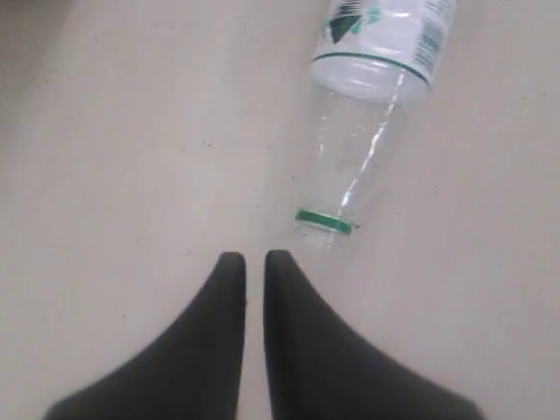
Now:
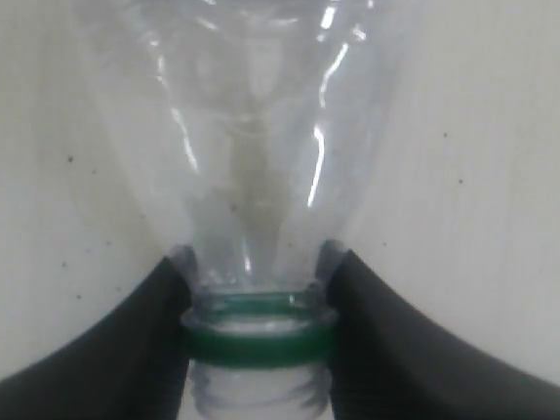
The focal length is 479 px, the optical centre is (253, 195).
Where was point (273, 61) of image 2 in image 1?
[371, 138]
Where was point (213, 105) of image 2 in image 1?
[342, 151]
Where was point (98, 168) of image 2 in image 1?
[286, 168]
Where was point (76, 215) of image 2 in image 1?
[272, 185]
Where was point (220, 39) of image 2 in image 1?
[351, 126]
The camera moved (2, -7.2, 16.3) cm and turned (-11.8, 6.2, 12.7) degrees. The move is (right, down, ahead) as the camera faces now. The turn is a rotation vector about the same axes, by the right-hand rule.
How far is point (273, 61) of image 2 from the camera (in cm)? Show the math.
Same point in image 1: (371, 138)
Lens distortion: small
Without the rotation = (371, 138) rotated by (11.8, -6.2, -12.7) degrees = (295, 17)
Parallax in y = 17 - 61 = -44 px
Pixels from centre = 17 - 195 = -178 px
Depth = (focal length × move down - pixels from centre × move ahead) / parallax = (479 × (-7.2) - (-178) × 16.3) / (-44) = (-3448.8 - (-2901.4)) / (-44) = -547.4 / (-44) = 12.4 cm
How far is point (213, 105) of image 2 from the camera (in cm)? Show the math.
Same point in image 1: (342, 151)
Lens distortion: small
Without the rotation = (342, 151) rotated by (11.8, -6.2, -12.7) degrees = (269, 36)
Parallax in y = 36 - 105 = -69 px
Pixels from centre = 36 - 195 = -159 px
Depth = (focal length × move down - pixels from centre × move ahead) / parallax = (479 × (-7.2) - (-159) × 16.3) / (-69) = (-3448.8 - (-2591.7)) / (-69) = -857.1 / (-69) = 12.4 cm
